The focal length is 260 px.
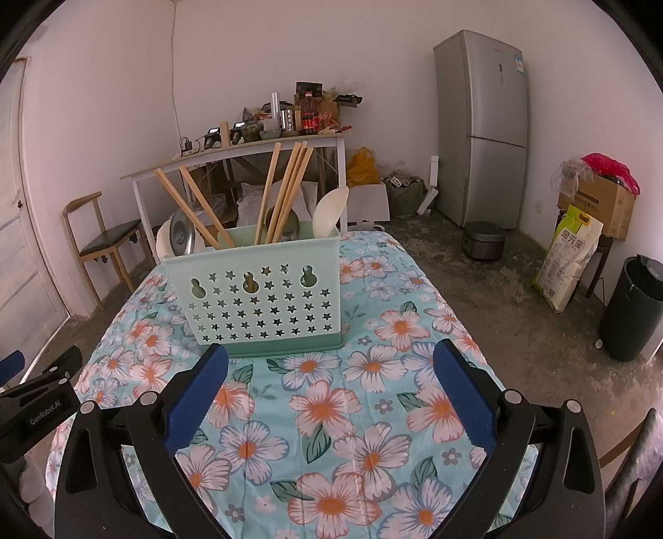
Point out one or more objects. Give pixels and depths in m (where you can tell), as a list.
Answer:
- dark bin [638, 307]
- fridge [481, 125]: 1.376 m
- metal spoon [182, 236]: 0.265 m
- rice sack [568, 257]

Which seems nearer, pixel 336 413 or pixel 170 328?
pixel 336 413

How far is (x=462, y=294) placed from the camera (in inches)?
45.98

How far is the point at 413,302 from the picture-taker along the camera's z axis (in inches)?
14.03

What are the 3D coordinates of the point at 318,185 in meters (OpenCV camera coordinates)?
(-0.068, -0.613, 1.689)

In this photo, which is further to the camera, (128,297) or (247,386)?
(128,297)

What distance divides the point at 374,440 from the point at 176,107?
2971 millimetres

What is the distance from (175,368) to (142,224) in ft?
4.949

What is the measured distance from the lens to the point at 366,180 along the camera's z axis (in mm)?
1909

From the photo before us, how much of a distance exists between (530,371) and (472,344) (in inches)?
31.38

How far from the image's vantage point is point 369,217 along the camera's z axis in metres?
1.887

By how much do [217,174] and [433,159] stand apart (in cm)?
185.4

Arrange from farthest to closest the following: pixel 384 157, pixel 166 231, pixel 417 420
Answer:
pixel 384 157
pixel 166 231
pixel 417 420

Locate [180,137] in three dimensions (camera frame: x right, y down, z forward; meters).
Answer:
(-1.531, -1.414, 2.039)

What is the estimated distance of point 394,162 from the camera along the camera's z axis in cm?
211.7

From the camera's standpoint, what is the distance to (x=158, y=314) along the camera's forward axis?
1.115 feet

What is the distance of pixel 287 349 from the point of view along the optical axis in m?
0.295

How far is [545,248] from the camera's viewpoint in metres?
1.523
